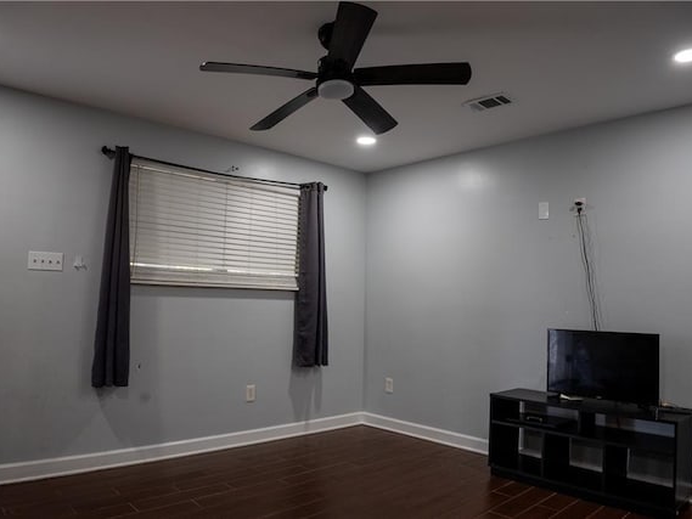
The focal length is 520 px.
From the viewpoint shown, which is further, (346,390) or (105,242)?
(346,390)

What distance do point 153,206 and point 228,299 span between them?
948mm

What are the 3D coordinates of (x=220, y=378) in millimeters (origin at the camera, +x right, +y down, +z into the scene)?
(-1009, 960, 4192)

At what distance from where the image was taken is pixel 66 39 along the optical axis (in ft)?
8.83

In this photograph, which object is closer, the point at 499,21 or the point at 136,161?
the point at 499,21

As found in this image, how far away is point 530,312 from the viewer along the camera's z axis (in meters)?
4.04

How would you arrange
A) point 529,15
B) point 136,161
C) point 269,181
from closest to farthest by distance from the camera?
1. point 529,15
2. point 136,161
3. point 269,181

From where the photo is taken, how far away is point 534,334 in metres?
4.00

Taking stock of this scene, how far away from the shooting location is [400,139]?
4.22 meters

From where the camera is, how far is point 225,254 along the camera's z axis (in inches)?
169

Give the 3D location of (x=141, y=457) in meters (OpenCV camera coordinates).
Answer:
(-1.47, 1.43, 3.75)

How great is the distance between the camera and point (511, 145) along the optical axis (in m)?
4.26

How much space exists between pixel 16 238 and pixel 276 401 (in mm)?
2358

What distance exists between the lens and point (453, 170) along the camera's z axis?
464cm

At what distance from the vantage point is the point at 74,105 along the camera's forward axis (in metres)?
3.60

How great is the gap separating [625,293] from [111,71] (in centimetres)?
358

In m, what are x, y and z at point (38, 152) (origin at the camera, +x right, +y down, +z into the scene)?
(-2.04, -0.71, 3.45)

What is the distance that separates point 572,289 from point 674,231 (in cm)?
76

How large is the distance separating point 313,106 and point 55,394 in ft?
8.40

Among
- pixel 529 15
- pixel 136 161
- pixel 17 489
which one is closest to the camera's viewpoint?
pixel 529 15

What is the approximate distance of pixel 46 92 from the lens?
3426 millimetres

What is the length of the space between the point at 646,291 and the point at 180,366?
3.36m

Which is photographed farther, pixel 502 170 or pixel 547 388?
pixel 502 170
